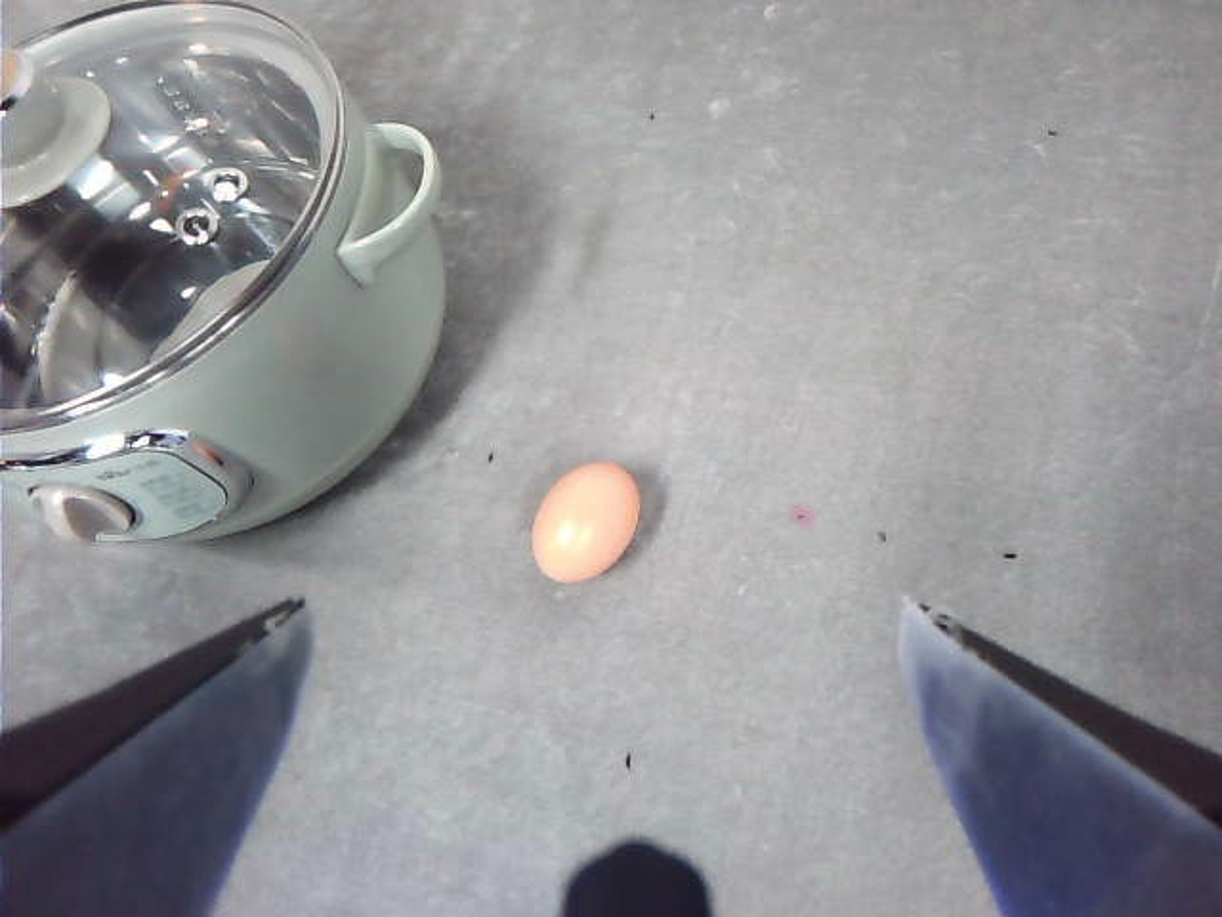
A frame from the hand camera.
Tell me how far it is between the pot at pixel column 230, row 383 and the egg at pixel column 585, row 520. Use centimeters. ~15.4 centimeters
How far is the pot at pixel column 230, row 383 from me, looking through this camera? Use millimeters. ~344 millimeters
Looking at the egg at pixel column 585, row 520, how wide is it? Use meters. ~0.048 meters
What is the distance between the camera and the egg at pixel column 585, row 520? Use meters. ~0.376 meters
